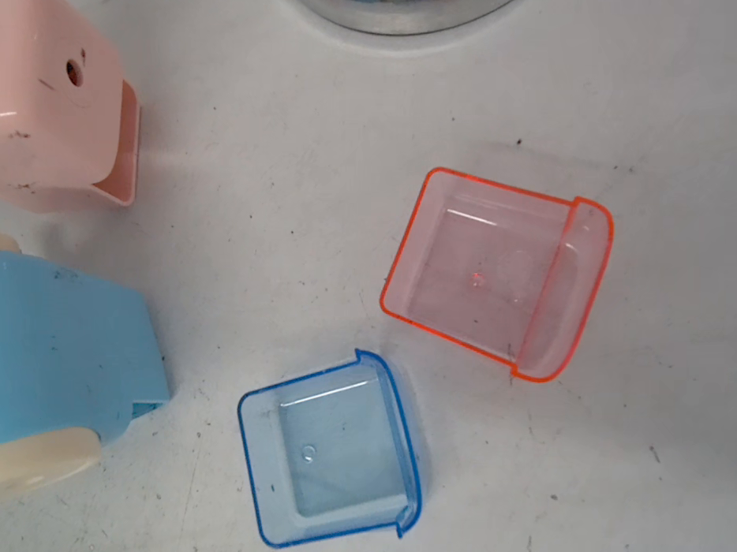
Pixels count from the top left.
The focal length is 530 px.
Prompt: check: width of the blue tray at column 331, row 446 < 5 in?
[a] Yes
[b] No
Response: [a]

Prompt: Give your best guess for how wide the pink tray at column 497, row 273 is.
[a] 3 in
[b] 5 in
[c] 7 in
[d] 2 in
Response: [a]

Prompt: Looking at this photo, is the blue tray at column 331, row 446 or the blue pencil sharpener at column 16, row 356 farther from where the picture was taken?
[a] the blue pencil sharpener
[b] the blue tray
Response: [b]

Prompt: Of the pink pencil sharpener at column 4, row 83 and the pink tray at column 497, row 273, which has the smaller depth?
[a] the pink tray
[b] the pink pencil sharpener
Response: [b]

